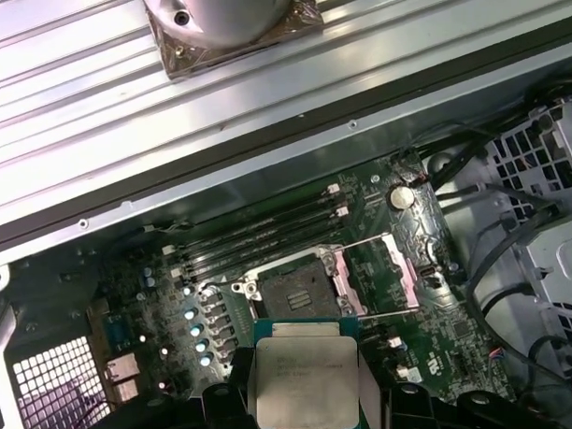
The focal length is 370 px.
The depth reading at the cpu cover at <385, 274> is 31.9 cm.
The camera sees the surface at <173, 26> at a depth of 33.6 cm.
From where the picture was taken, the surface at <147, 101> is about 36.4 cm away.
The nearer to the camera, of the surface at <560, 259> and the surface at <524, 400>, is the surface at <560, 259>.
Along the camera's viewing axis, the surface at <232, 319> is 31.7 cm out.
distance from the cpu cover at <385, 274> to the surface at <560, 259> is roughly 12.5 cm
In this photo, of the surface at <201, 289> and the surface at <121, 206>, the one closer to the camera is the surface at <121, 206>.
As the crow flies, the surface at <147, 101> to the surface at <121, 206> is 22.3 cm.
